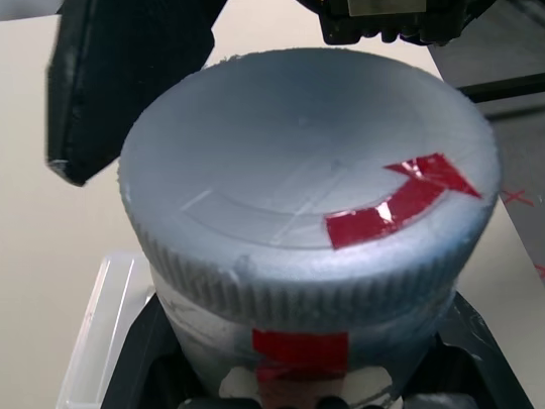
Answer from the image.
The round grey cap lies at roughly 5.8 cm from the camera.
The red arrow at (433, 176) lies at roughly 5.8 cm from the camera.
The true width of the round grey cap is 5.6 cm.
